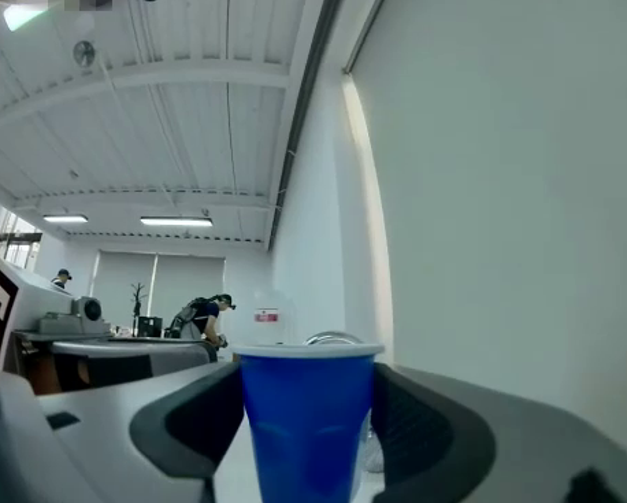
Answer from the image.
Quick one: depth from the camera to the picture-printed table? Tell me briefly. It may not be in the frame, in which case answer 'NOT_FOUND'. NOT_FOUND
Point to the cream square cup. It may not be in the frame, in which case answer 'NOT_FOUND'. NOT_FOUND
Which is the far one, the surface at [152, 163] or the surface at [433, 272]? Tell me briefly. I'd go with the surface at [152, 163].
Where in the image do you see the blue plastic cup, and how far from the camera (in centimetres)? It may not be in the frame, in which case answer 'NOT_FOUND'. [307, 429], 6 centimetres
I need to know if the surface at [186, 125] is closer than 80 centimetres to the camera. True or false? false
